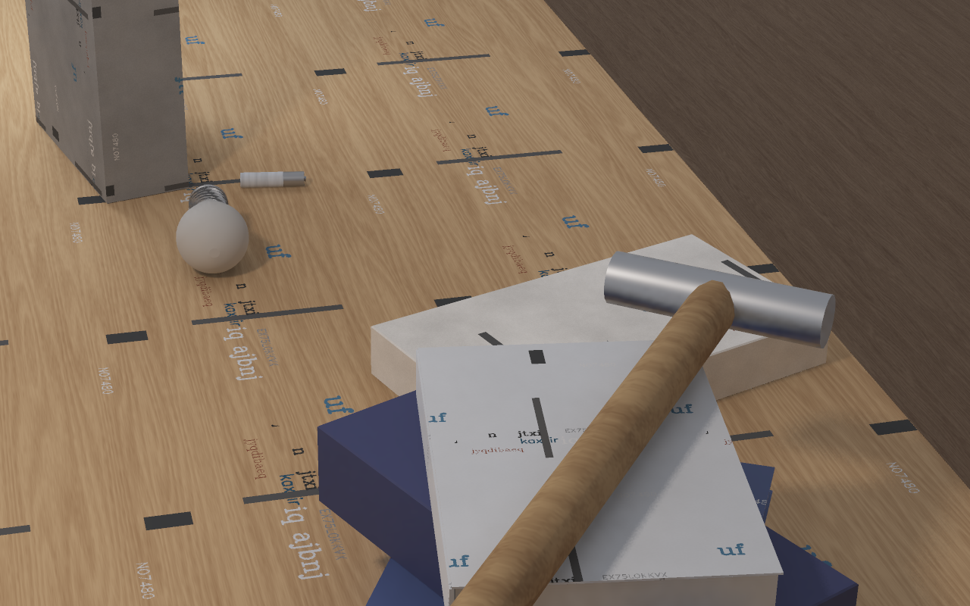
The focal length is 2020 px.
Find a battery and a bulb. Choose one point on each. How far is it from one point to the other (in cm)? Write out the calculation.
Battery: at (272, 179), depth ≈ 139.2 cm
Bulb: at (211, 232), depth ≈ 125.2 cm
Difference across the image ≈ 4.7 cm
Depth difference = 139.2 − 125.2 = 14.0 cm
Total distance = √(difference across the image² + depth difference²) = √(4.7² + 14.0²) = 14.8 cm
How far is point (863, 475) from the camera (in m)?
1.082
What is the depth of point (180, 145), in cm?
137.7
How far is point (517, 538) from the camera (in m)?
0.783
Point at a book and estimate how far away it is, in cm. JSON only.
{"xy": [648, 523], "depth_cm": 84.0}
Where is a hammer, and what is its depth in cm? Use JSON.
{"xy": [639, 406], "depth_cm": 87.7}
